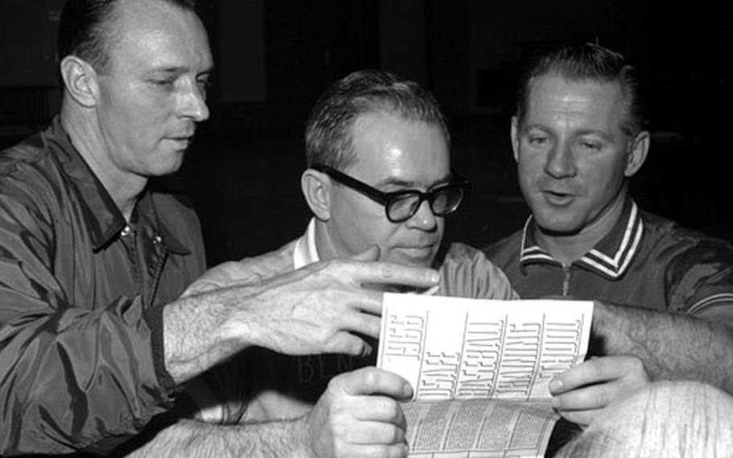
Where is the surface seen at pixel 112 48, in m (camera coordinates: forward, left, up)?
(2.90, 0.66, 0.46)

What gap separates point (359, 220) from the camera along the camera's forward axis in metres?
2.69

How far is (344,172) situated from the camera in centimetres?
273

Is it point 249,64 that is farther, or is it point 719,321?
point 249,64

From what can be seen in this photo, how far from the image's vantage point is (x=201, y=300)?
2.01 meters

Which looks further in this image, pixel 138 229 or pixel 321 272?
pixel 138 229

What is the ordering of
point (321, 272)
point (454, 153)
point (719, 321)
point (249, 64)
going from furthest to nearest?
1. point (249, 64)
2. point (454, 153)
3. point (719, 321)
4. point (321, 272)

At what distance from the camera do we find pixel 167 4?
9.78 feet

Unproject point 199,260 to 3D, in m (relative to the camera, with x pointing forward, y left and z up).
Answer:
(3.22, 0.48, -0.09)

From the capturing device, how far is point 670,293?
3.18 metres

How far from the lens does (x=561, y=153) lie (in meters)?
3.23

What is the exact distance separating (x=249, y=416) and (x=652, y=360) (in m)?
0.99

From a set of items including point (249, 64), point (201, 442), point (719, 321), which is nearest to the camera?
point (201, 442)

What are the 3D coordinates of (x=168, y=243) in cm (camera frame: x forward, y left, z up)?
(306, 54, -4)

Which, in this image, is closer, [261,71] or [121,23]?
[121,23]

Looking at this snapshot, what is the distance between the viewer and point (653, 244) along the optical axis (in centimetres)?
330

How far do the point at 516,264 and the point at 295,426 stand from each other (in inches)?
58.4

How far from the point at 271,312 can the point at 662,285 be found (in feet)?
5.39

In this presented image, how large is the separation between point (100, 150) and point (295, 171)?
12257mm

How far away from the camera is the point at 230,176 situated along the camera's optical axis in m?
14.7

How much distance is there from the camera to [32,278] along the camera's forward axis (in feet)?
7.63

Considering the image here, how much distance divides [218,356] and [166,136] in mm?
1087

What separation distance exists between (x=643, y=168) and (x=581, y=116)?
10.2 m
